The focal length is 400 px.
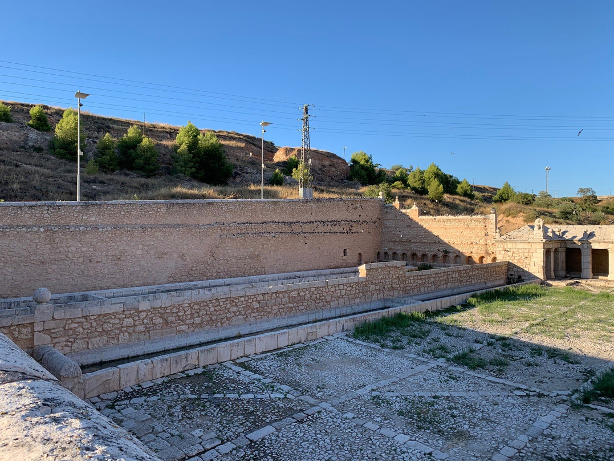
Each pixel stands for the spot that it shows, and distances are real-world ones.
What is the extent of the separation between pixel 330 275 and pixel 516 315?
348 inches

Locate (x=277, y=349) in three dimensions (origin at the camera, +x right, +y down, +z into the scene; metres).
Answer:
(-0.66, 2.72, 9.26)

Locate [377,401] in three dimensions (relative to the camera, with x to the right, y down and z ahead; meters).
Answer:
(1.14, 2.76, 6.51)

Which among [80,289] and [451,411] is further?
[80,289]

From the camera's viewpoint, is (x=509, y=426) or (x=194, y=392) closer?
(x=509, y=426)

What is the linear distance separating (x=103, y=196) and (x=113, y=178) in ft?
16.4

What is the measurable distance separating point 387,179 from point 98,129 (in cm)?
3265

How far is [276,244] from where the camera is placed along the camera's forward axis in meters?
20.4

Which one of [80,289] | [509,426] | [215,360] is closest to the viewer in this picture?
[509,426]

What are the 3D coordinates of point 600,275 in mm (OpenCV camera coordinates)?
(14523, 2215, 19988)

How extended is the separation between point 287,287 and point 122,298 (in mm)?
4352

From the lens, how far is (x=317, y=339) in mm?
10109

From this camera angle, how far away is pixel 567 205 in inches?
1422

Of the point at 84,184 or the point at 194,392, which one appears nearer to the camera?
the point at 194,392

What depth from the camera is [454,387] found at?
7115 millimetres

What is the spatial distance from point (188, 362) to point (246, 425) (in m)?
2.55

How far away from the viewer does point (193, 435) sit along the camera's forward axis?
5.40 meters

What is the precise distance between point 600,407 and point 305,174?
2220 cm

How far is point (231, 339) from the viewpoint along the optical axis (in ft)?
34.1

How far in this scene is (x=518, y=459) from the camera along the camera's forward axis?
489 cm

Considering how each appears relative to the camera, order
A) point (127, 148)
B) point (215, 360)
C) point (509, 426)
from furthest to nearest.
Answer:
point (127, 148), point (215, 360), point (509, 426)

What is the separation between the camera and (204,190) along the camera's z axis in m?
25.8

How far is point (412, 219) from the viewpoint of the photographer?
24.4m
